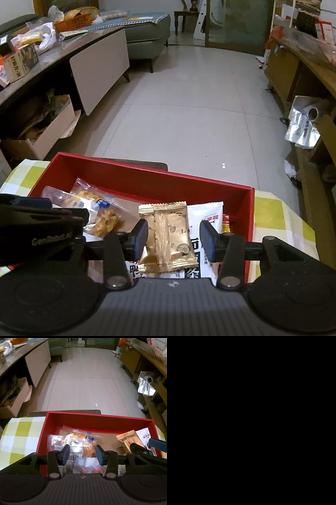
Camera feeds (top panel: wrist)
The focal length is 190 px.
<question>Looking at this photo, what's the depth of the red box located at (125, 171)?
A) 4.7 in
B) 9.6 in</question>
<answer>B</answer>
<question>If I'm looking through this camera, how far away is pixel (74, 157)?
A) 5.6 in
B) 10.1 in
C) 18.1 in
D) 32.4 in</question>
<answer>B</answer>
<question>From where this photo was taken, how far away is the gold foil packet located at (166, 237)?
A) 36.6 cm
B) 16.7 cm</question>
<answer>B</answer>
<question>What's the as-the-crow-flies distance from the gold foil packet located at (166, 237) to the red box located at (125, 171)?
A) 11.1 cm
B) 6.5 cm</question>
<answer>A</answer>
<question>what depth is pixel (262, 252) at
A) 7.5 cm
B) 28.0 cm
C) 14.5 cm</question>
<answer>A</answer>
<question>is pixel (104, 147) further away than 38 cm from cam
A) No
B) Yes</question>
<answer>B</answer>
